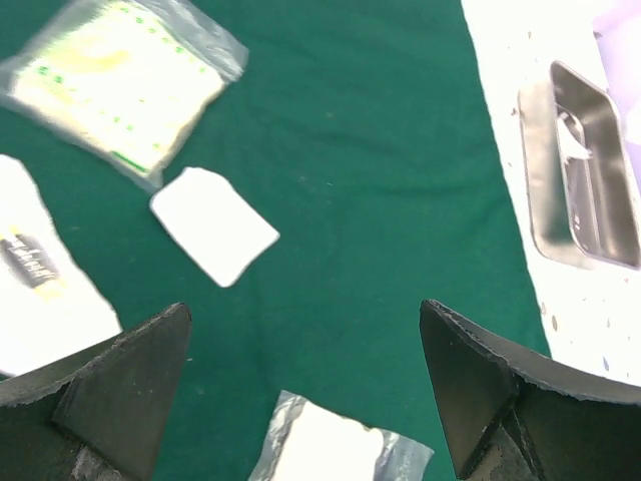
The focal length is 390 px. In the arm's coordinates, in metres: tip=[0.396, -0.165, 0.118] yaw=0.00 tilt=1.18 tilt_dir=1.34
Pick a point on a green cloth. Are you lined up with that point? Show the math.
Green cloth: pixel (353, 132)
Where the gripper would land if lowered straight down: (228, 324)
Error right in the image ≈ 0.092 m
Error up in the image ≈ 0.157 m
Image right, in the arm's axes = (cos(yaw), sin(yaw)) = (cos(0.00), sin(0.00)) = (1.000, 0.000)
Image up, in the arm's axes = (-sin(yaw), cos(yaw)) = (0.000, 1.000)
Move = error right × image right + error up × image up = 0.092 × (1.000, 0.000) + 0.157 × (0.000, 1.000) = (0.092, 0.157) m
Goal = tip + move = (0.396, -0.165) + (0.092, 0.157) = (0.488, -0.008) m
Distance to move = √(0.092² + 0.157²) = 0.182 m
Lined up (within 0.02 m)? 0.182 ≥ 0.02, so no
